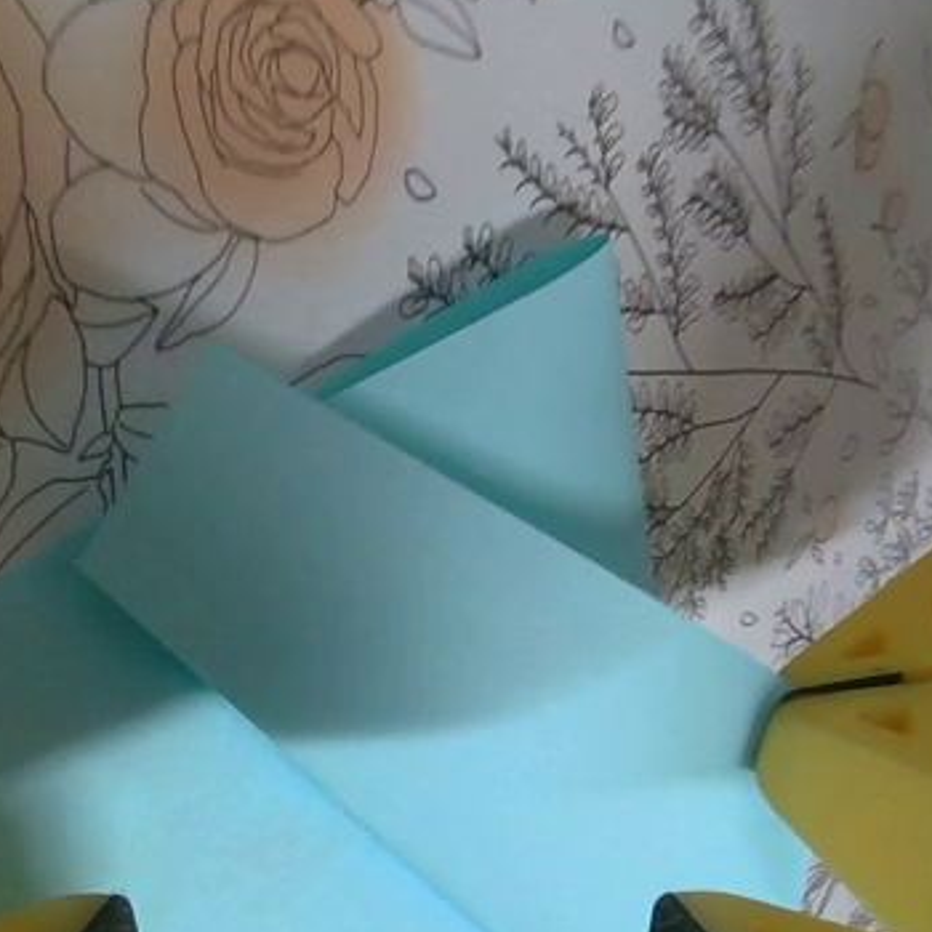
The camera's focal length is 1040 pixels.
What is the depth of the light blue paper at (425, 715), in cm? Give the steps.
Physical size ≈ 3.7 cm
Opposite edges: (346, 808), (568, 549)
Size in the image = √((568 - 346)² + (808 - 549)²) = 341 px
Depth = focal length · physical size / size in the image = 1040 · 3.7 / 341 = 11.3 cm
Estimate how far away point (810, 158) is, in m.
0.158
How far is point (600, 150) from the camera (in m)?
0.126
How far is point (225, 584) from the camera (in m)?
0.098
